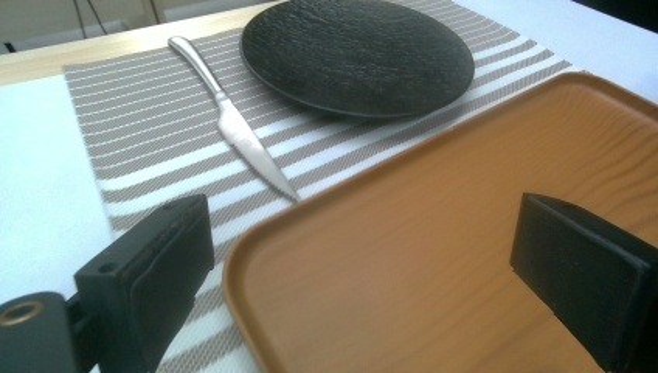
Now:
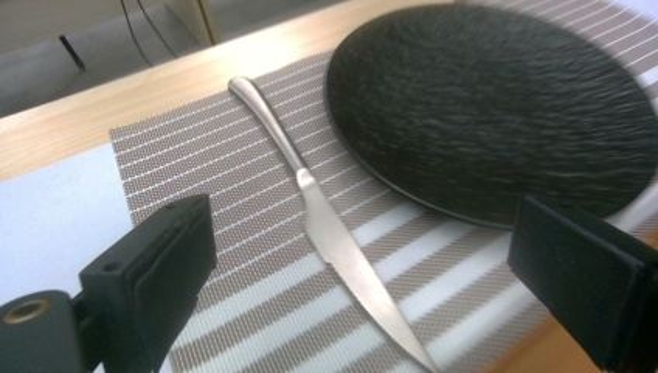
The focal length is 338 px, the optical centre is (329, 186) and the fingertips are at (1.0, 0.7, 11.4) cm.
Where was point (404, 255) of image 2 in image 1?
[291, 143]
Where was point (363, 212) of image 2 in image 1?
[265, 119]
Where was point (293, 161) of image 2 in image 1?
[214, 88]
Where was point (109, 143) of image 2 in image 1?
[62, 75]
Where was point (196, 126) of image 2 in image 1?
[138, 67]
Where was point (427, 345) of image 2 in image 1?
[298, 190]
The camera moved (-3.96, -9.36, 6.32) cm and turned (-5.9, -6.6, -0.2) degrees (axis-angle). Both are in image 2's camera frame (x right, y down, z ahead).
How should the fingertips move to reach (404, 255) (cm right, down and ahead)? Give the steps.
In image 1: (291, 143)
Lens distortion: small
With the camera's turn undone = (291, 143) rotated by (5.9, 6.6, 0.2) degrees = (330, 107)
Disparity in y = 107 − 255 = -148 px
Pixels from centre = 107 − 186 = -79 px
Depth = (focal length × move down − pixels from centre × move ahead) ÷ disparity = (338 × (-9.36) − (-79) × 6.32) ÷ (-148) = (-3163.68 − (-499.28)) ÷ (-148) = -2664.4 ÷ (-148) = 18.0 cm
Right of the camera = (x − centre x) × depth ÷ focal length = (404 − 329) × 18.0 ÷ 338 = 4.0 cm
Down from the camera = (y − centre y) × depth ÷ focal length = (255 − 186) × 18.0 ÷ 338 = 3.7 cm
From the fingertips = (right, down, depth) − fingertips = (4.0, 3.7, 18.0) − (1.0, 0.7, 11.4) = (3.0, 3.0, 6.6) cm
Would closing now pinch that exact spot? no
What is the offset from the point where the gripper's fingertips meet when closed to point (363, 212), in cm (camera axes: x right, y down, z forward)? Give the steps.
In image 1: (265, 119)
Lens distortion: small
With the camera's turn undone = (265, 119) rotated by (5.9, 6.6, 0.2) degrees = (304, 83)
Disparity in y = 83 − 212 = -129 px
Pixels from centre = 83 − 186 = -103 px
Depth = (focal length × move down − pixels from centre × move ahead) ÷ disparity = (338 × (-9.36) − (-103) × 6.32) ÷ (-129) = (-3163.68 − (-650.96)) ÷ (-129) = -2512.72 ÷ (-129) = 19.5 cm
Right of the camera = (x − centre x) × depth ÷ focal length = (363 − 329) × 19.5 ÷ 338 = 2.0 cm
Down from the camera = (y − centre y) × depth ÷ focal length = (212 − 186) × 19.5 ÷ 338 = 1.5 cm
From the fingertips = (right, down, depth) − fingertips = (2.0, 1.5, 19.5) − (1.0, 0.7, 11.4) = (1.0, 0.8, 8.1) cm
Would closing now pinch that exact spot? no
